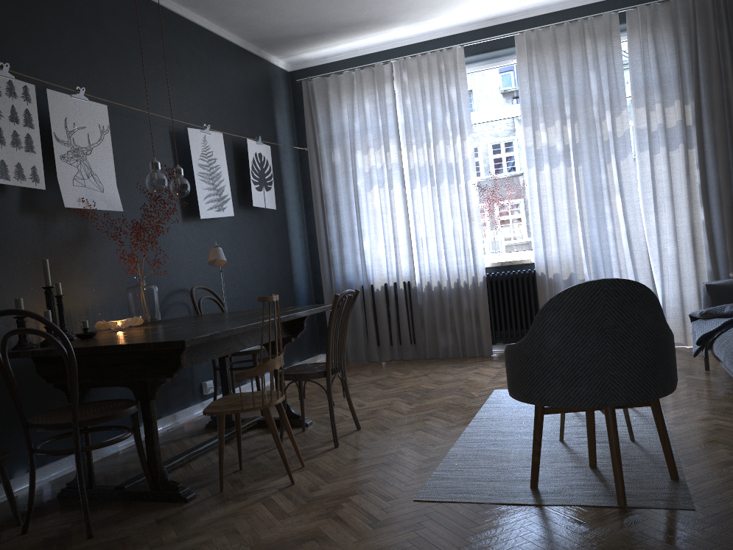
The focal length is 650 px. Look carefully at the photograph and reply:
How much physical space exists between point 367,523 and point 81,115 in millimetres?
2814

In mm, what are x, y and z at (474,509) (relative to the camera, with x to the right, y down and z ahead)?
(402, 869, 2406)

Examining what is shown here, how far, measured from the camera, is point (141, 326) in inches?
148

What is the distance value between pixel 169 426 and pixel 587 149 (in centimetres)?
396

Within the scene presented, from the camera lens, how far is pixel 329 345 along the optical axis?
11.4 ft

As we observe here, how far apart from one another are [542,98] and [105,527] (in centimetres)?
465

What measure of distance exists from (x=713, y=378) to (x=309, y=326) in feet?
12.0

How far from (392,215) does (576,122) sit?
178cm

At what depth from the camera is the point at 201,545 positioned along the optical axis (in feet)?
7.65

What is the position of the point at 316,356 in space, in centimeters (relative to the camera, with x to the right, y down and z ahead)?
(-50, 82, 652)

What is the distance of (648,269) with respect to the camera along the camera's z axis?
211 inches

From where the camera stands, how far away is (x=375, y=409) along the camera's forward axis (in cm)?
424

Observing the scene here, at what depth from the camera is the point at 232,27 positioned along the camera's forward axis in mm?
5427

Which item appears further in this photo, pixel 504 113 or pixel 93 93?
pixel 504 113

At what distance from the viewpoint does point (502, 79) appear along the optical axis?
610cm

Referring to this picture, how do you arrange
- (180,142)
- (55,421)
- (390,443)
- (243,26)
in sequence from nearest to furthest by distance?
1. (55,421)
2. (390,443)
3. (180,142)
4. (243,26)

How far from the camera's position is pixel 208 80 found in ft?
17.1

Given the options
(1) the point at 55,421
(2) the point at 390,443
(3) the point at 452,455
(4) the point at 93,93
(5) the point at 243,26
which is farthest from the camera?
(5) the point at 243,26

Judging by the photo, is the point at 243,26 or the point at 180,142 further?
the point at 243,26

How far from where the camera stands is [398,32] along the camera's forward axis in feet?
19.5

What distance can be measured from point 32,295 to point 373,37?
12.8ft

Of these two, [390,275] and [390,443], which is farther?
[390,275]

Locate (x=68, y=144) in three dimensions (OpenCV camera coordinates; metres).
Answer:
(-1.66, -0.72, 3.64)
